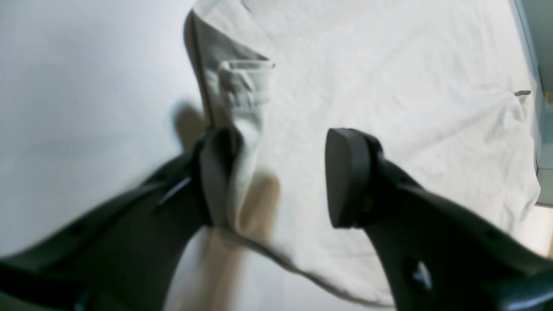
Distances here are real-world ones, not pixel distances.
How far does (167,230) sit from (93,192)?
2.05 inches

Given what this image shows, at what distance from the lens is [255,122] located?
0.109 m

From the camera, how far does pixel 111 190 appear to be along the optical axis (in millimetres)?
103

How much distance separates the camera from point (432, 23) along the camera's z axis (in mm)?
233

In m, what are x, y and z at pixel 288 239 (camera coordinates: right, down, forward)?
(0.005, 0.053, 0.152)

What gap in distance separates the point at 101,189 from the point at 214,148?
0.056 m

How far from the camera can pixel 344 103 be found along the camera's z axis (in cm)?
17.3

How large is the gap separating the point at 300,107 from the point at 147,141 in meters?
0.091

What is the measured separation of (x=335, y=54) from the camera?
16.8 cm

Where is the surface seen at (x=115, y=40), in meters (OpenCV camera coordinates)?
(-0.072, -0.051, 0.101)

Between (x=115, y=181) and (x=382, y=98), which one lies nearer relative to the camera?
(x=115, y=181)

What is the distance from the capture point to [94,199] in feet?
0.328

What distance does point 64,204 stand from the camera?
9.5 centimetres

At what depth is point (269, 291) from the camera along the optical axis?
148 millimetres

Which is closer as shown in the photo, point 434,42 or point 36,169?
point 36,169

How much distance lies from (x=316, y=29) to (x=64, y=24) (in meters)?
0.133

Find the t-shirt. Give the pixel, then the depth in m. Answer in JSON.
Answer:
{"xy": [388, 65], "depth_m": 0.199}

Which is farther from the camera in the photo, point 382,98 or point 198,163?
point 382,98
